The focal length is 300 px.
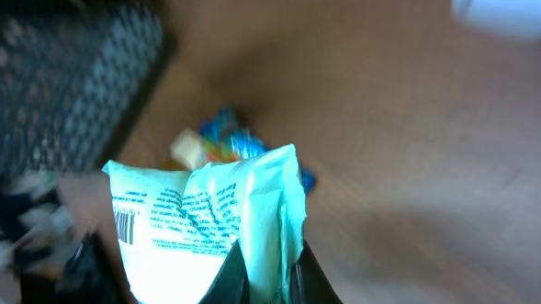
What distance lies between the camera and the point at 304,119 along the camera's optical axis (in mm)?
394

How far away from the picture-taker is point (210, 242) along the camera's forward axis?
0.106 metres

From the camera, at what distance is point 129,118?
0.586 m

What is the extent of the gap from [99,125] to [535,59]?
62.6 cm

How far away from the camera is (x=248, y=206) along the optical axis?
0.081 meters

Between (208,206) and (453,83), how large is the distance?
305 millimetres

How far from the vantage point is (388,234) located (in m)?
0.305

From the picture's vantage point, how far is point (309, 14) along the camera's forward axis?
1.429 ft

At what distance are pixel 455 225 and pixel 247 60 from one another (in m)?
0.364

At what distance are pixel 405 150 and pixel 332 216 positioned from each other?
0.107m

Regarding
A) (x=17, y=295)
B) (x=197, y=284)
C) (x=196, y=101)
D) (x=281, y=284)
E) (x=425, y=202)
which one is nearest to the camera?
(x=281, y=284)

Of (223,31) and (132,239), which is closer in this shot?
(132,239)

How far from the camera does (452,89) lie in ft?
1.000

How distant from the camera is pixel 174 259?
11.4cm

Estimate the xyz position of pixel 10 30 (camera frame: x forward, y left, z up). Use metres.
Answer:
(0.388, 0.344, 0.160)

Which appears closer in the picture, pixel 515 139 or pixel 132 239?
pixel 132 239

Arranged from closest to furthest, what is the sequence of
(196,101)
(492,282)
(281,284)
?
(281,284)
(492,282)
(196,101)

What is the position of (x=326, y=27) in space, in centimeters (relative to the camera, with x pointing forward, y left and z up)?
(41.2, -7.8, 17.5)

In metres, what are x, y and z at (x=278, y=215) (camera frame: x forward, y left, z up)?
(0.085, -0.002, -0.018)

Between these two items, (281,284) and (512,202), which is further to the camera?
(512,202)

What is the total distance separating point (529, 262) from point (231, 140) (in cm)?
32.5

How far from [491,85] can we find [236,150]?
0.288 metres

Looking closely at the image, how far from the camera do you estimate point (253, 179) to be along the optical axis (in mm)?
85
